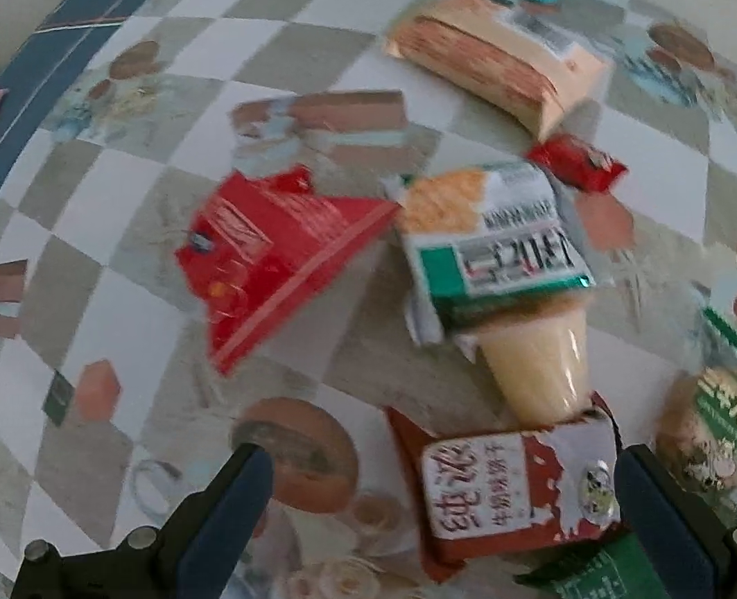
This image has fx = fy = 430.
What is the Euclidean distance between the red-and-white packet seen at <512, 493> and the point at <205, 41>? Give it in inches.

12.2 in

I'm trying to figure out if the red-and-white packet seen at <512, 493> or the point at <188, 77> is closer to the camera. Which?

the red-and-white packet seen at <512, 493>

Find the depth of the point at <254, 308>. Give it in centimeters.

12.6 cm

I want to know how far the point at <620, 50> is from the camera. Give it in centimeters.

19.7 cm

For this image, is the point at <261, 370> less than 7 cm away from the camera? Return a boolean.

false

